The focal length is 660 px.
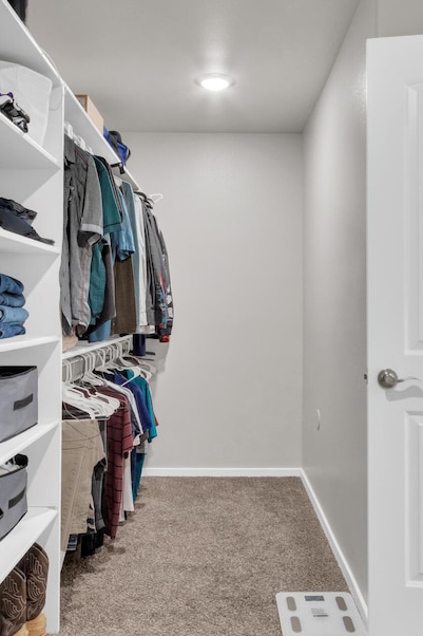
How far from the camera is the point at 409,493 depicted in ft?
7.26

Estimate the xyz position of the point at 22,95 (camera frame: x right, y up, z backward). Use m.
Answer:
(-0.62, 0.73, -2.14)

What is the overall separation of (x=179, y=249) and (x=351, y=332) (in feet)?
7.01

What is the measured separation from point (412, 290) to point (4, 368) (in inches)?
55.3

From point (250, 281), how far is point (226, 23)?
2.22m

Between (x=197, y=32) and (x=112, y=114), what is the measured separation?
1499mm

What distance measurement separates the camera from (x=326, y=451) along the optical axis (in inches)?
144

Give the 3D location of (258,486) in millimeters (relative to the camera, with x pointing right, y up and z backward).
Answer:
(324, -1133, -4514)

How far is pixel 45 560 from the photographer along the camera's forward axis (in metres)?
2.34

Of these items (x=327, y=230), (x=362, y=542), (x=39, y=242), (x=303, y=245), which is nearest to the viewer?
(x=39, y=242)

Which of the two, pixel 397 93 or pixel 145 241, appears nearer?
pixel 397 93

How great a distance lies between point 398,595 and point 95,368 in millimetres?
1935

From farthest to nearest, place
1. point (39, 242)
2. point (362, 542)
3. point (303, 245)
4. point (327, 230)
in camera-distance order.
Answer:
point (303, 245), point (327, 230), point (362, 542), point (39, 242)

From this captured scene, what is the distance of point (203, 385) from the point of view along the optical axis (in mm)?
4823

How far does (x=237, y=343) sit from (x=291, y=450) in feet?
2.84

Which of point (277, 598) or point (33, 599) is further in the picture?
point (277, 598)

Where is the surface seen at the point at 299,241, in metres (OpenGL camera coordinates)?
(0.65, 0.57, -4.81)

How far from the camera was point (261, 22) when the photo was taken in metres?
2.87

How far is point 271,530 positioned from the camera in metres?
3.58

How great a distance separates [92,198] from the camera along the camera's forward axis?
2.56 metres

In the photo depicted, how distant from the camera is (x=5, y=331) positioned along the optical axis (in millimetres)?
2043

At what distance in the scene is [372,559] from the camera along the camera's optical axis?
2.22m

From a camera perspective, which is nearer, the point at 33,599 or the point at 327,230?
the point at 33,599
